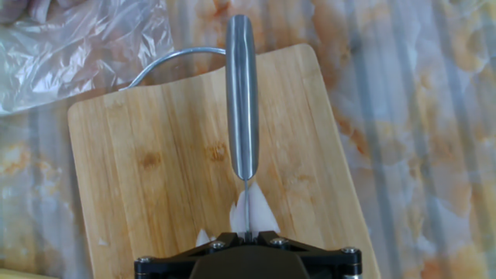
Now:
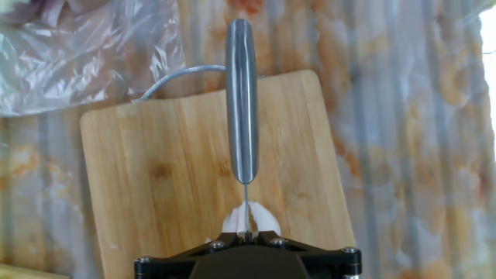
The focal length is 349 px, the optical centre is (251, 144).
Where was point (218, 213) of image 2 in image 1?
[211, 202]
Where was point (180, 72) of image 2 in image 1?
[168, 56]
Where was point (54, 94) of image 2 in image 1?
[42, 88]
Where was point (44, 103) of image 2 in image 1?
[33, 98]
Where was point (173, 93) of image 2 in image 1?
[161, 77]
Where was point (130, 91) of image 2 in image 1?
[119, 81]
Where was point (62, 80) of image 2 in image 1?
[49, 74]
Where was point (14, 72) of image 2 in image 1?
[4, 70]
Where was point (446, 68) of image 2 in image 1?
[457, 31]
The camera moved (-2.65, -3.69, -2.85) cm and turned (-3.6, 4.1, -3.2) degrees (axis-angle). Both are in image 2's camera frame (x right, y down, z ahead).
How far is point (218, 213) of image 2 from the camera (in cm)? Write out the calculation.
Match in image 1: (211, 202)
Lens distortion: small
Corrected for the turn = (211, 202) rotated by (3.6, -4.1, 3.2) degrees = (183, 177)
Disparity in y = 177 - 213 = -36 px
Pixels from centre = 177 - 144 = 33 px
Depth = (focal length * move down - pixels from centre * move ahead) / disparity = (349 * (-3.69) - 33 * (-2.85)) / (-36) = (-1287.81 - (-94.05)) / (-36) = -1193.76 / (-36) = 33.2 cm
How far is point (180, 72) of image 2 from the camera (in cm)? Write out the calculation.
Match in image 1: (168, 56)
Lens distortion: small
Corrected for the turn = (168, 56) rotated by (3.6, -4.1, 3.2) degrees = (145, 25)
Disparity in y = 25 - 72 = -47 px
Pixels from centre = 25 - 144 = -119 px
Depth = (focal length * move down - pixels from centre * move ahead) / disparity = (349 * (-3.69) - (-119) * (-2.85)) / (-47) = (-1287.81 - 339.15) / (-47) = -1626.96 / (-47) = 34.6 cm
